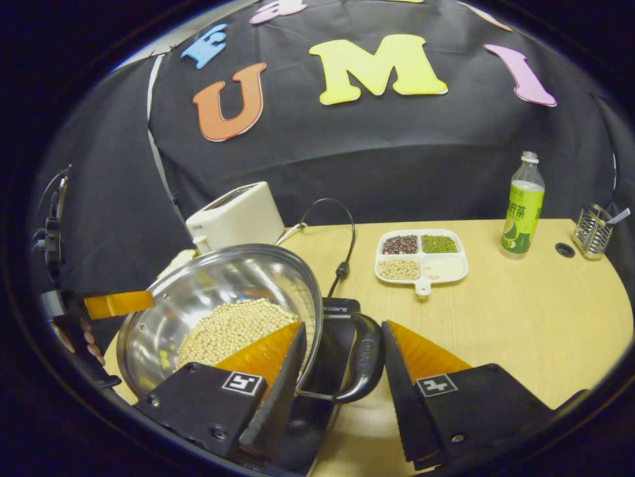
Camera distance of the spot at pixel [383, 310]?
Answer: 10.7 inches
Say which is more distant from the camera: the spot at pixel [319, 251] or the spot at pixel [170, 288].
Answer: the spot at pixel [319, 251]
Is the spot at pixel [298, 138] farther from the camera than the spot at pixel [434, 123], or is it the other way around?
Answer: the spot at pixel [298, 138]
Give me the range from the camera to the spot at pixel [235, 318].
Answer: 8.2 inches
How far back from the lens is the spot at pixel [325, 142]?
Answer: 21.1 inches
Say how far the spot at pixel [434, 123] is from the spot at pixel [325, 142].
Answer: 12.0 inches
